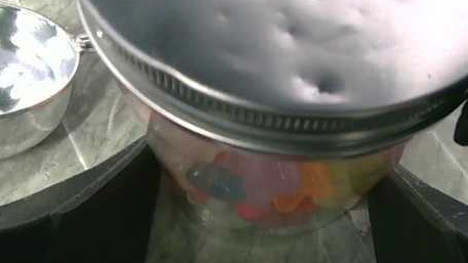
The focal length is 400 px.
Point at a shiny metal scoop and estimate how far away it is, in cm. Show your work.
Pixel: (14, 58)
Edge pixels: (19, 8), (19, 151)
Size in pixels = 151 - 8 = 143 px
Physical size ≈ 5.3 cm
Distance = focal length * physical size / size in pixels = 400 * 5.3 / 143 = 14.8 cm
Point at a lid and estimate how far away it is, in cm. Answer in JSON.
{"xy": [322, 2], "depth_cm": 6.1}
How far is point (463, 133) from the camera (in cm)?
6.2
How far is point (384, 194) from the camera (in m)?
0.118
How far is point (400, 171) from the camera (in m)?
0.118
